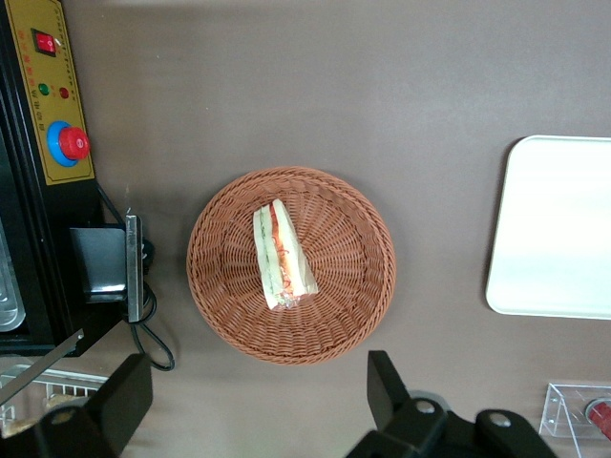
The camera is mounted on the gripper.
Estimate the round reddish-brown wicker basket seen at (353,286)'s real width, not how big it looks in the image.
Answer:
29.2 cm
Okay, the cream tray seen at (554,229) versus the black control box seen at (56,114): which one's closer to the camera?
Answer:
the black control box
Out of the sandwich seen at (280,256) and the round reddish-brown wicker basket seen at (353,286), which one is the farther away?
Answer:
the round reddish-brown wicker basket
